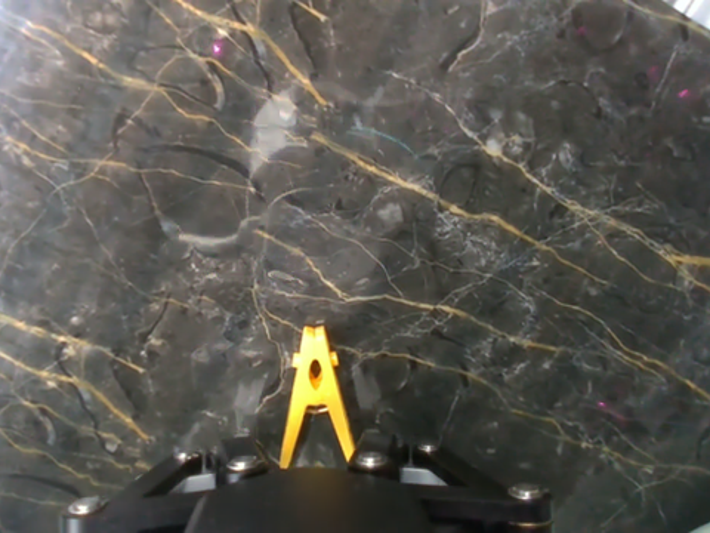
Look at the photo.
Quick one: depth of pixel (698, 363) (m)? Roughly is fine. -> Looks like 0.27 m.
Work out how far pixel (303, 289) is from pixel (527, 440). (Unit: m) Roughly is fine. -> Around 0.11 m, point to point.
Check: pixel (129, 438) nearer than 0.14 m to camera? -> No.
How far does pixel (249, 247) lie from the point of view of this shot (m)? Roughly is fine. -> It's 0.25 m away.
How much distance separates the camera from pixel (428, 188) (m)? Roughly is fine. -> Depth: 0.25 m.
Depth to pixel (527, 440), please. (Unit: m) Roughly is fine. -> Approximately 0.27 m.
